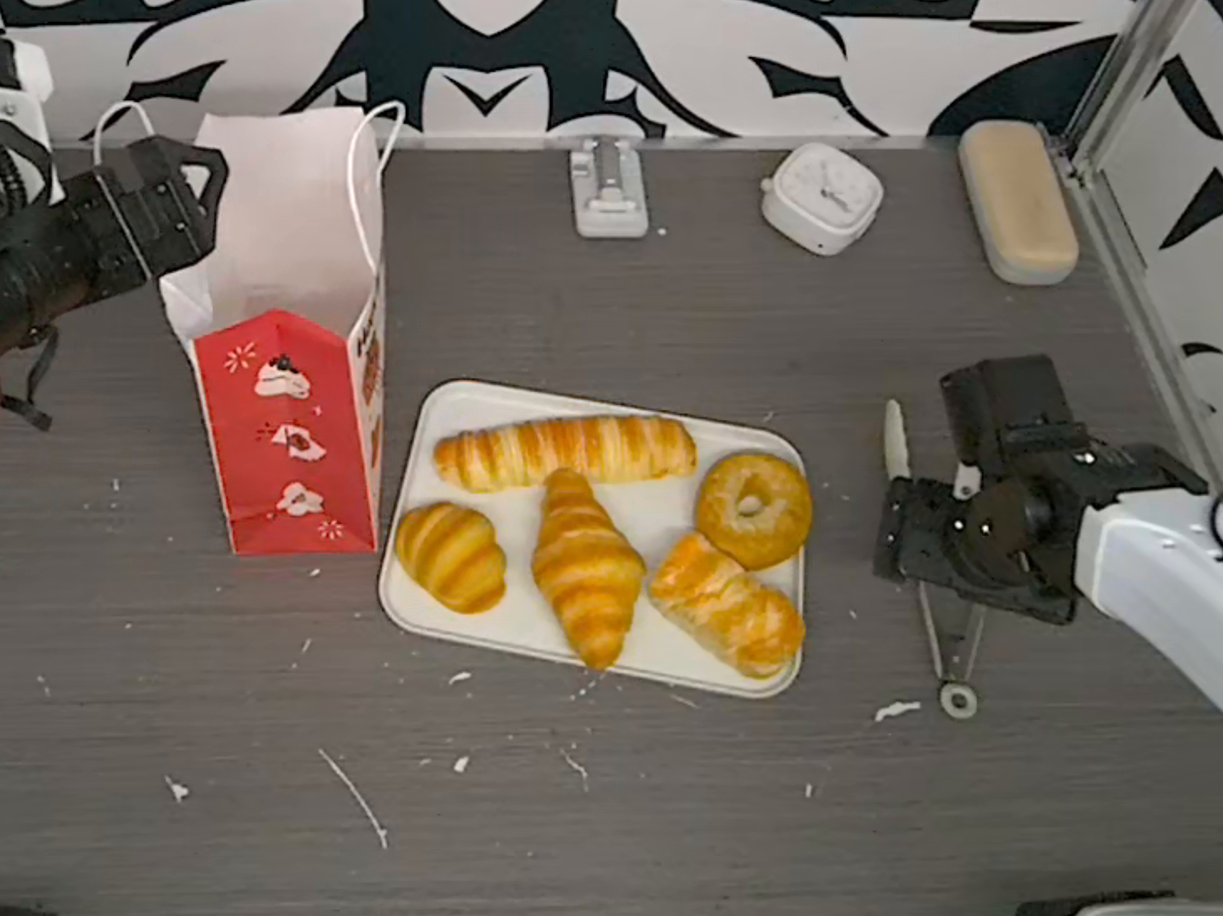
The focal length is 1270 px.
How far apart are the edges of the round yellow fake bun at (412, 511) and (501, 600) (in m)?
0.09
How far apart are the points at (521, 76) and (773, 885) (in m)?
0.72
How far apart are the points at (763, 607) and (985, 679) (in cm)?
16.3
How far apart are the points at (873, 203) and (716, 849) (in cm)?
57.9
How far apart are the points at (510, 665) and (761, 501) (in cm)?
23.1
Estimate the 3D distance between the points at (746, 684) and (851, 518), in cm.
16.8
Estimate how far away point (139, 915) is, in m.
0.81
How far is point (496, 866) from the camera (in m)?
0.82
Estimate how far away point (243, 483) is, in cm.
88.1
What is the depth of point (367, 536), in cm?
94.6
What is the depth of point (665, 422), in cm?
101.3
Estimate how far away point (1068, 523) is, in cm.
62.5
